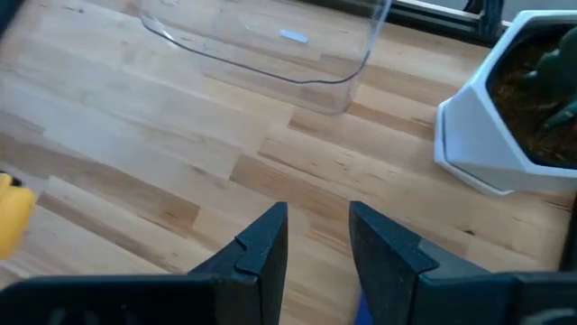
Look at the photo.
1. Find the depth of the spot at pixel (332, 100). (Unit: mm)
381 millimeters
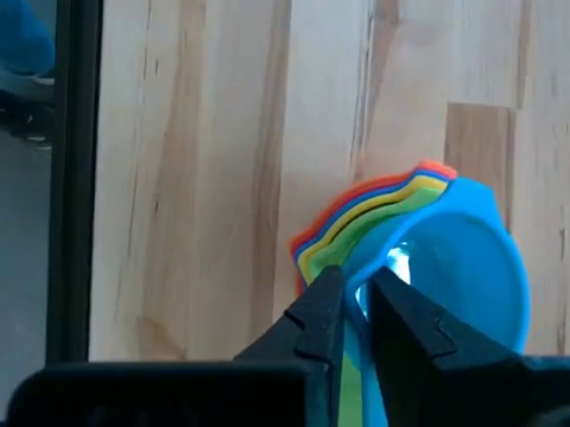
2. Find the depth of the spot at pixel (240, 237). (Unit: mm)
209 millimeters
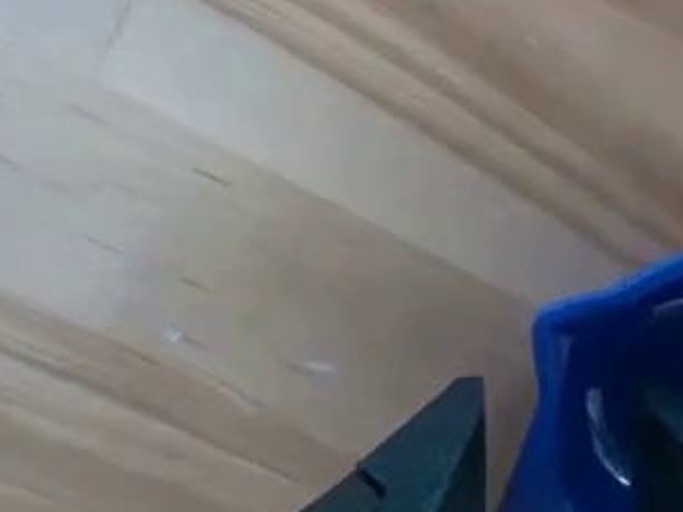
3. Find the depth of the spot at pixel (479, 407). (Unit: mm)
90 millimeters
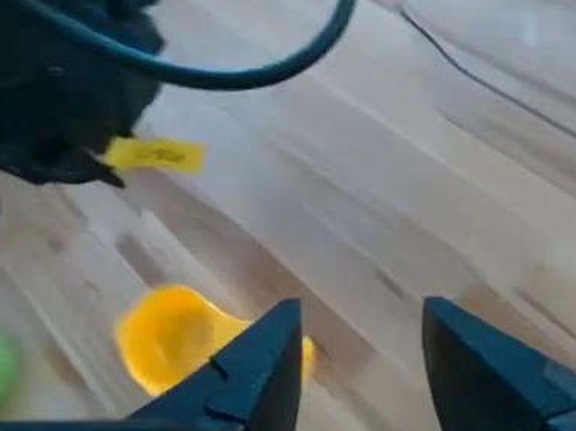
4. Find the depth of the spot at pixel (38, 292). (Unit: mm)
447 millimeters
